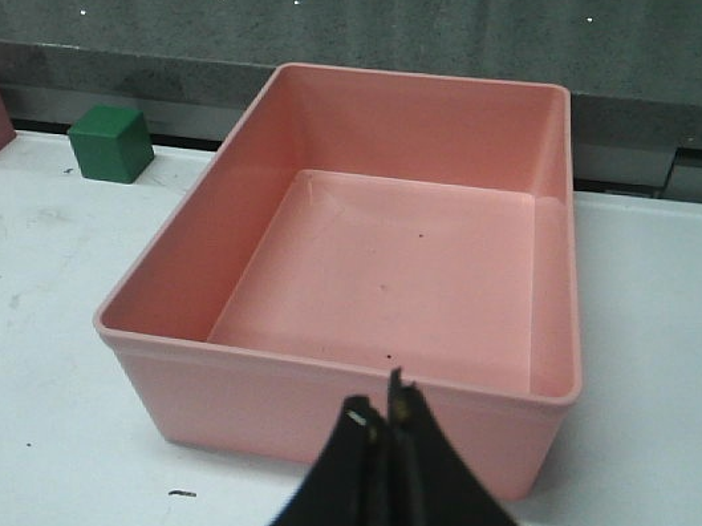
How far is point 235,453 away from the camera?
0.390 meters

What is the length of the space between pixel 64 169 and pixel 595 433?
1.657ft

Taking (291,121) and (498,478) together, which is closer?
(498,478)

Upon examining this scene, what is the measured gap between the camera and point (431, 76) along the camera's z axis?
0.524 meters

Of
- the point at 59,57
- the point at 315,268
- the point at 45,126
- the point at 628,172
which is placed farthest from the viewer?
the point at 45,126

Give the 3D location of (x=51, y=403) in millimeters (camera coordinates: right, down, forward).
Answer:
(-189, 88, 422)

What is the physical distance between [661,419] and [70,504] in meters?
0.349

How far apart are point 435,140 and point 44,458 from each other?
372 mm

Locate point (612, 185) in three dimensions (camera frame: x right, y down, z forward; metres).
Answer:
(0.235, -0.070, 0.583)

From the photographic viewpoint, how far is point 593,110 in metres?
0.529

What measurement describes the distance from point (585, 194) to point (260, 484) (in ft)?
1.226

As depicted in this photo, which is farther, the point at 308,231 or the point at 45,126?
the point at 45,126

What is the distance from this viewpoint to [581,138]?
550 millimetres

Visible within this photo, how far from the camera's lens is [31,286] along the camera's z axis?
0.502 metres

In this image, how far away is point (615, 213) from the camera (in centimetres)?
54.9

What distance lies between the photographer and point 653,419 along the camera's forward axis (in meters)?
0.399

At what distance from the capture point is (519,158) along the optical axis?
1.807 ft

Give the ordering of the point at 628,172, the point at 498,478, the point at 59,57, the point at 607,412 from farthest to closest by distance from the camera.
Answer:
the point at 59,57 → the point at 628,172 → the point at 607,412 → the point at 498,478

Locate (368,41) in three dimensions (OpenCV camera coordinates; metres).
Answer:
(0.016, -0.199, 0.592)

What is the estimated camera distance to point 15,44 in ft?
2.067

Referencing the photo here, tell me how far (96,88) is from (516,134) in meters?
0.401

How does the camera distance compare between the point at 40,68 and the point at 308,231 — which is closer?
the point at 308,231

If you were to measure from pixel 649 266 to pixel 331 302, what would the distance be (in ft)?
0.813
